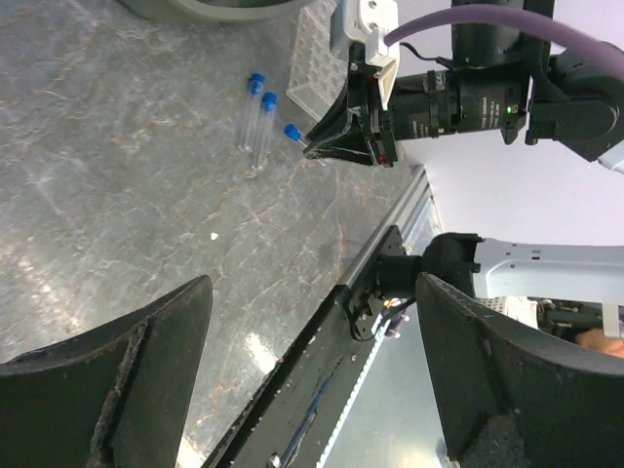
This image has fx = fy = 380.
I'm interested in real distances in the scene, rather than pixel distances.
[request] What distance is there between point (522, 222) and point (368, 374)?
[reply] Estimated: 44.7 centimetres.
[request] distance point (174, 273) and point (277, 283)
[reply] Best guess: 12.3 centimetres.
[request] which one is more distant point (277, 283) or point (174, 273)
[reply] Point (277, 283) is further.
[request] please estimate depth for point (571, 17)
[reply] About 53.9 centimetres from the camera.
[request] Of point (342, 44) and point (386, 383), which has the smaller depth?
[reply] Looks like point (342, 44).
